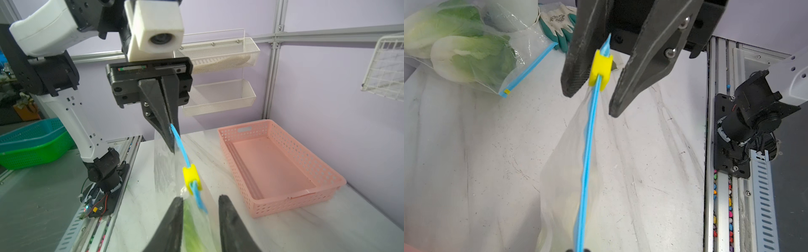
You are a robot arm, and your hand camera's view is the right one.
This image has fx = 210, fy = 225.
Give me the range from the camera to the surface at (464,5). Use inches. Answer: about 18.3 in
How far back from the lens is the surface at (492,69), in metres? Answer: about 0.414 m
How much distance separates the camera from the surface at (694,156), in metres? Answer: about 0.497 m
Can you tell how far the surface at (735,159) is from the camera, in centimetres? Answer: about 49.7 cm
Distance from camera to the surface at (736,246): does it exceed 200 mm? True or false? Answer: true
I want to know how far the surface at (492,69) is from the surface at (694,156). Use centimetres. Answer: about 46.0 cm
